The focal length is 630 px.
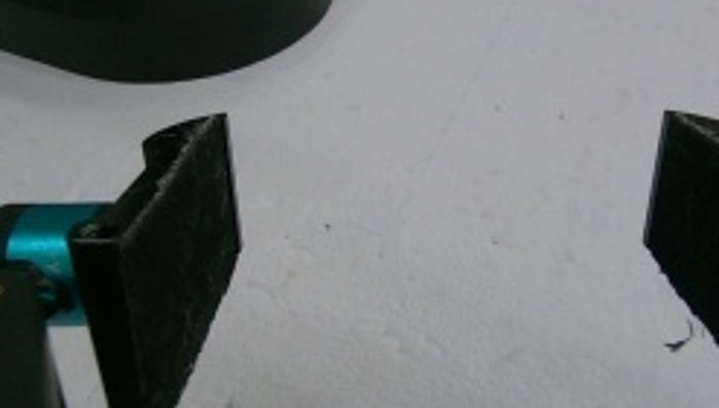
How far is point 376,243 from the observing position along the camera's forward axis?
206 millimetres

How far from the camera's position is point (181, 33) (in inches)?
9.82

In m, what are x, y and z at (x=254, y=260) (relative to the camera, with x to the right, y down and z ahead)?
(-0.033, 0.018, 0.203)

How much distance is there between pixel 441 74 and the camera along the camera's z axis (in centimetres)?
26.8

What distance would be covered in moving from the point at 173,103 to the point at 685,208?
0.677 feet

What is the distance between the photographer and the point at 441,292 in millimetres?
193

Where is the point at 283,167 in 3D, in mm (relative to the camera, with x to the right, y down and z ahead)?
(-27, -13, 231)

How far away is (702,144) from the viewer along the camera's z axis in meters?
0.095

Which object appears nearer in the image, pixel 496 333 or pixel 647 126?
pixel 496 333

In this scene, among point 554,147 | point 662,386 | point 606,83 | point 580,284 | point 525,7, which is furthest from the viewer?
point 525,7

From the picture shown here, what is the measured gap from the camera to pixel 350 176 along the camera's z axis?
0.227 meters

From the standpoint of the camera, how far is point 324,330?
0.608 ft

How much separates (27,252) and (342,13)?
0.787 feet

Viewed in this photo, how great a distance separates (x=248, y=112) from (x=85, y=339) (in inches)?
4.19

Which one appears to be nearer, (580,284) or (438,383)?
(438,383)

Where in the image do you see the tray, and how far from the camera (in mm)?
(213, 45), 257 mm

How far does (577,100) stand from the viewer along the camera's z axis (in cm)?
25.5

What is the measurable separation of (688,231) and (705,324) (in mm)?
15
